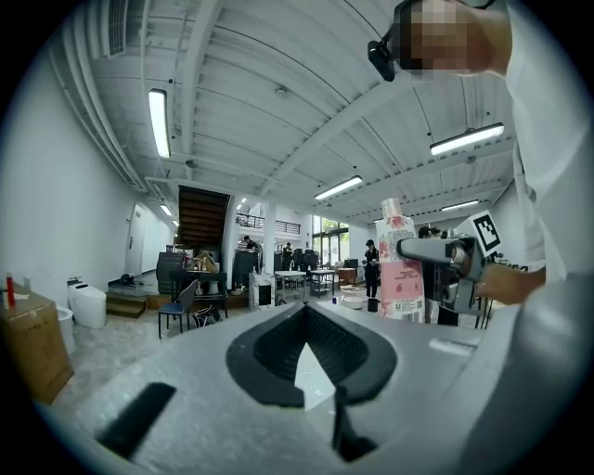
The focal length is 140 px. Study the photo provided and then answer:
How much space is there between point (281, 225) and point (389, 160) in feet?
13.16

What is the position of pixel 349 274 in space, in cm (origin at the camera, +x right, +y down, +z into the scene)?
(193.3, 151.3, 509.4)

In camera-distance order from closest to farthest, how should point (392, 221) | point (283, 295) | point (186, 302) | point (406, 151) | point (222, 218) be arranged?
point (392, 221)
point (186, 302)
point (406, 151)
point (283, 295)
point (222, 218)

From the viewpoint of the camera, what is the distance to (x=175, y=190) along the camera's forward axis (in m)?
2.73

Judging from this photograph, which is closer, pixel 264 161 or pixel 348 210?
pixel 264 161

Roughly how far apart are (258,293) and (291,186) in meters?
2.55

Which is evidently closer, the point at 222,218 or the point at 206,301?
the point at 206,301

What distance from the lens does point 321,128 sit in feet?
5.37

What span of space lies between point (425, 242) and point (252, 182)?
348.9cm

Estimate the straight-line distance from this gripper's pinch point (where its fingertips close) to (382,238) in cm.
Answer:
15.8

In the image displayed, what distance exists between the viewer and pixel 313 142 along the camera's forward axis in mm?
1797

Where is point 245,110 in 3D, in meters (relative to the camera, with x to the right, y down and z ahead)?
(-0.667, -1.550, 1.341)

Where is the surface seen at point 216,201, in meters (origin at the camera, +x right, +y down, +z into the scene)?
(-2.236, -0.901, 3.435)

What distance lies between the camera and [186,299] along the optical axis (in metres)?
1.40

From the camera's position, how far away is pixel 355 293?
2946 mm

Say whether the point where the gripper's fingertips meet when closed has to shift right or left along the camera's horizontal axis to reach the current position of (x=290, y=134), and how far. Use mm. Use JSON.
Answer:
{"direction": "left", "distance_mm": 127}

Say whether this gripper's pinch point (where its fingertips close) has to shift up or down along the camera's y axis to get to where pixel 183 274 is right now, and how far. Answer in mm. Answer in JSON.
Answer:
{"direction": "down", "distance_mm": 607}

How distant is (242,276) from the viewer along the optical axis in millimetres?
3135

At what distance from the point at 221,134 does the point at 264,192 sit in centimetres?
173.0

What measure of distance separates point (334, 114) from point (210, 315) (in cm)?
337.3

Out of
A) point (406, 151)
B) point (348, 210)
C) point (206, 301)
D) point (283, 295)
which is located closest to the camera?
point (406, 151)

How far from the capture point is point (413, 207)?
3808 millimetres

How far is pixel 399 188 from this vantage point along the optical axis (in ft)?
10.05

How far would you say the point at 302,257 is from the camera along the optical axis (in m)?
4.32

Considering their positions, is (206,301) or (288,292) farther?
(288,292)

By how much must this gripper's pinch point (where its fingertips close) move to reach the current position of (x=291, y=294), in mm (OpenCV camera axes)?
(-194, 1503, 3358)

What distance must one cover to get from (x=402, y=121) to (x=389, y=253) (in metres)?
2.29
